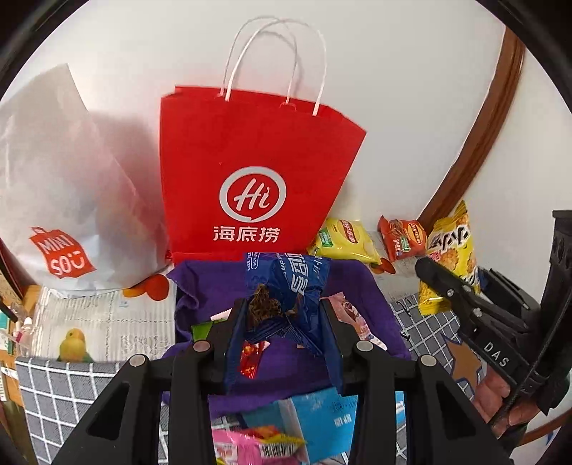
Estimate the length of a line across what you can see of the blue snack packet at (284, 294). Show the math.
Physical size ≈ 4.5 cm
Endpoints: (282, 336), (288, 253)
Apparent size = sqrt((288 - 282)^2 + (336 - 253)^2) = 83 px
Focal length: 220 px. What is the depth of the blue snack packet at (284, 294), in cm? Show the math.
Distance from the camera = focal length * physical size / apparent size = 220 * 4.5 / 83 = 11.9 cm
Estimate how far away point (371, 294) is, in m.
0.371
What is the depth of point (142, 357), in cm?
6.1
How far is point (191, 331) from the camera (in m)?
0.238
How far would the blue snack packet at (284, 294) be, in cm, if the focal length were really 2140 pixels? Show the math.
Distance from the camera = focal length * physical size / apparent size = 2140 * 4.5 / 83 = 116.0 cm
